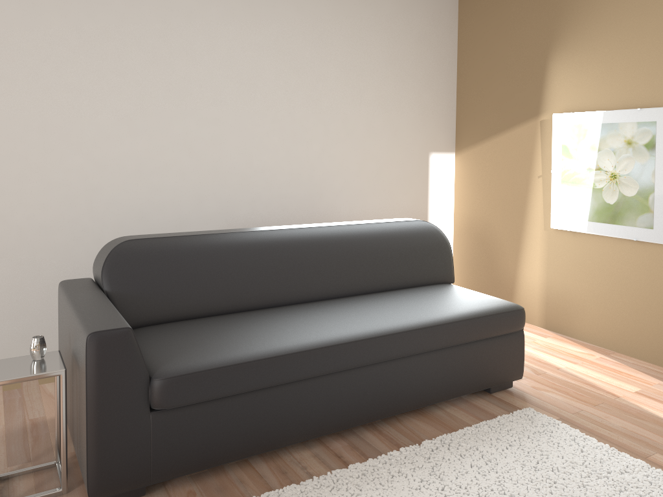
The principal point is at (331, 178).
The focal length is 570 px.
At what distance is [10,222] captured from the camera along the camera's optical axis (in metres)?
3.22

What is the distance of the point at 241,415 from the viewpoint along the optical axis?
224 cm

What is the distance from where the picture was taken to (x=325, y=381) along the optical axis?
8.00 feet

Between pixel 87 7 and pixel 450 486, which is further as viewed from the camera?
pixel 87 7

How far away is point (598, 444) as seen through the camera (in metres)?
2.44

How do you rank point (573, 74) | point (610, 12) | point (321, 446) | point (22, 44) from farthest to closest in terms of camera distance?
point (573, 74), point (610, 12), point (22, 44), point (321, 446)

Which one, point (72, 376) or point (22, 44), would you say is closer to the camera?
point (72, 376)

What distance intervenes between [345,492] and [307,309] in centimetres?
95

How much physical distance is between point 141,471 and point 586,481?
5.45ft

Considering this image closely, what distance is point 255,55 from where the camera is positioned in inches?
155

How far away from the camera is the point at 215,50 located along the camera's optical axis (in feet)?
12.4

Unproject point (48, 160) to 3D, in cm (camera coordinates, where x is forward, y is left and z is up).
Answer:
(331, 164, 10)

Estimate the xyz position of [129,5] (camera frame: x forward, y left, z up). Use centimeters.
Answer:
(350, 124, 106)

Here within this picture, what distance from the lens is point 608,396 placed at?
3013 millimetres

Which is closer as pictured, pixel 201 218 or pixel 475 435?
pixel 475 435

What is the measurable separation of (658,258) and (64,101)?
366 centimetres

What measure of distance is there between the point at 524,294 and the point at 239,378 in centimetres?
280

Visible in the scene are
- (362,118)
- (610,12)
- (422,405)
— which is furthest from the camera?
(362,118)

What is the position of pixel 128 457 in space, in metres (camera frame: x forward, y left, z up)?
(2.02, 0.72, -0.99)

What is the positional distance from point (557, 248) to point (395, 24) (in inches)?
82.6

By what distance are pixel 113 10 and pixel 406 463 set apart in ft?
9.65

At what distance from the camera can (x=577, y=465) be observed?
7.47 feet

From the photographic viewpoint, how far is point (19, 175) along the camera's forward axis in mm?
3230
